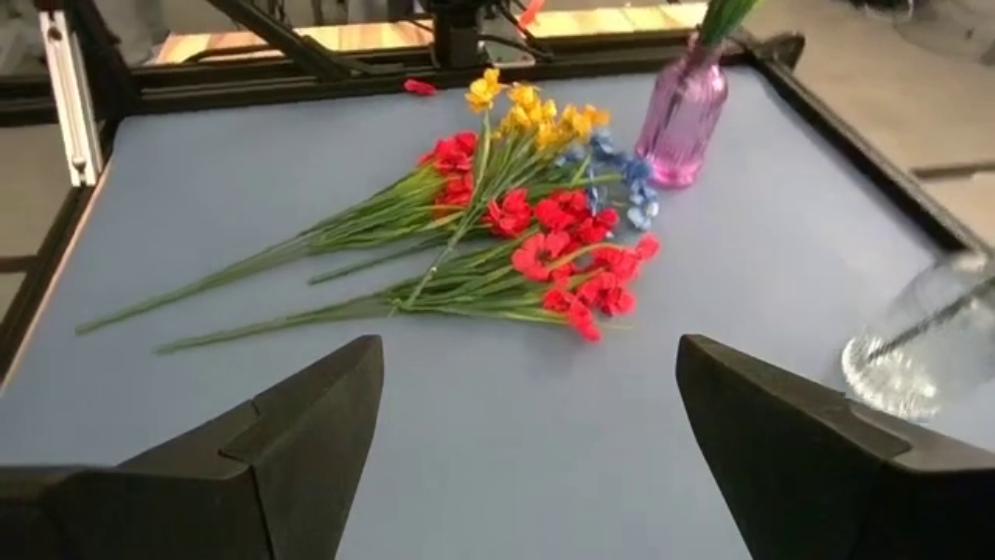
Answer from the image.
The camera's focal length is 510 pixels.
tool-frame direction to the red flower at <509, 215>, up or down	down
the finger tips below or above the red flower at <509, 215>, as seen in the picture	below
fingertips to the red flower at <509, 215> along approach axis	28.8 cm
